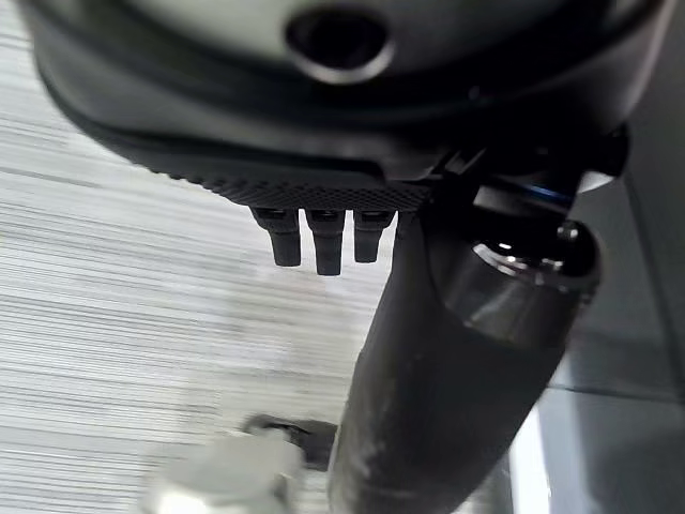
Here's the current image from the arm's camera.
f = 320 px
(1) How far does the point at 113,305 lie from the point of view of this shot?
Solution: 0.534 meters
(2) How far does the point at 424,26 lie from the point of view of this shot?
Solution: 0.043 meters
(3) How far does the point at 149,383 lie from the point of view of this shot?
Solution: 0.508 meters
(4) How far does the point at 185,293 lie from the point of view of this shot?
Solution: 0.561 meters
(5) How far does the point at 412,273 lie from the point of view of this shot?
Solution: 0.062 meters
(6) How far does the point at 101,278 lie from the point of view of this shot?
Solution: 0.543 meters
